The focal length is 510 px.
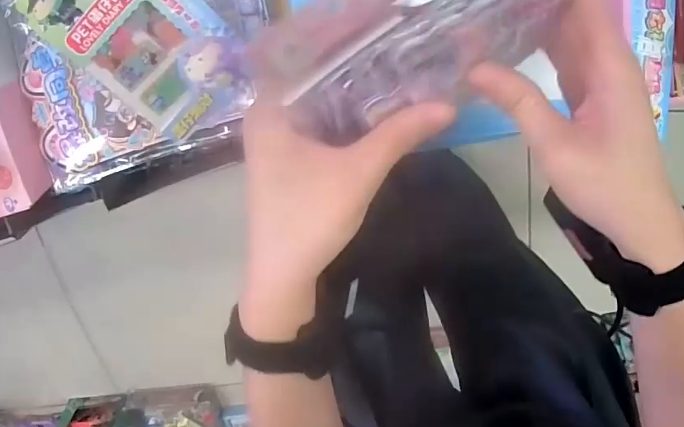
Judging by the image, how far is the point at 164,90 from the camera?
0.928 ft

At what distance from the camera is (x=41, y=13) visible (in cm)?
22.9

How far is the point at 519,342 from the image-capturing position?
502 mm

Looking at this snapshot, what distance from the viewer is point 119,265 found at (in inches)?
55.69

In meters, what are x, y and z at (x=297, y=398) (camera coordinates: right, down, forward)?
(-0.025, 0.097, 0.258)

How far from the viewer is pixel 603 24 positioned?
0.162 metres

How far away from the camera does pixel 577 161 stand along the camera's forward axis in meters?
0.185

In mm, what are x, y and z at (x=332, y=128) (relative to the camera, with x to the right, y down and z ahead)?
(-4, -34, 201)

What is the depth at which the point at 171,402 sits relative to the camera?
128.1cm

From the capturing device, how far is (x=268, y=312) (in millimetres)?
244

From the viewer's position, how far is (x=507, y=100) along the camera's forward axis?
0.198 metres
